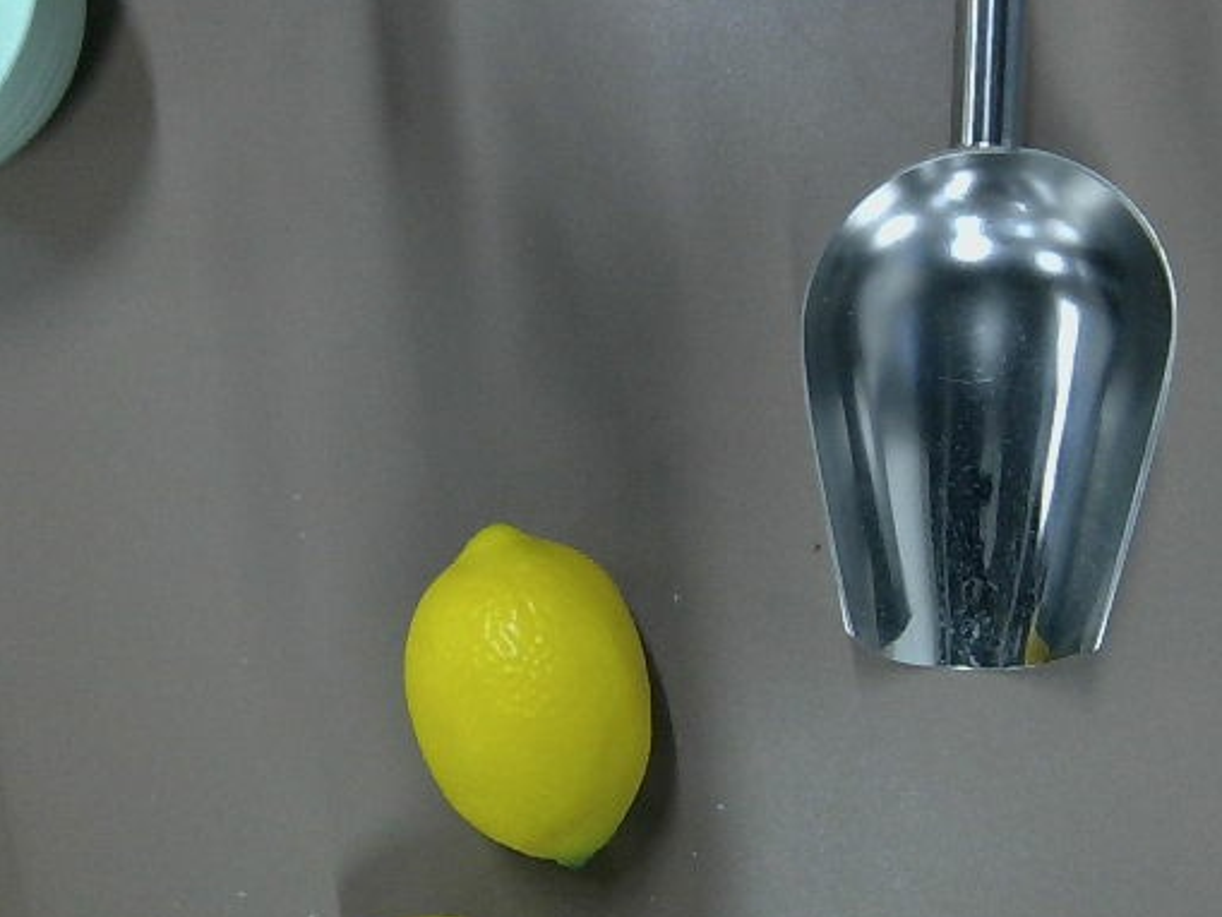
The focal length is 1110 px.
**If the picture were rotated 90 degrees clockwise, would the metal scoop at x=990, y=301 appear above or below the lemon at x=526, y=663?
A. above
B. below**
B

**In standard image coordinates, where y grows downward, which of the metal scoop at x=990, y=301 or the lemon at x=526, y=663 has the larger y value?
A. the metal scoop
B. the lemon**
B

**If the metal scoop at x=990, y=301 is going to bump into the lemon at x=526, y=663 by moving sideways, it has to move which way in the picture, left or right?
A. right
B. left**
B

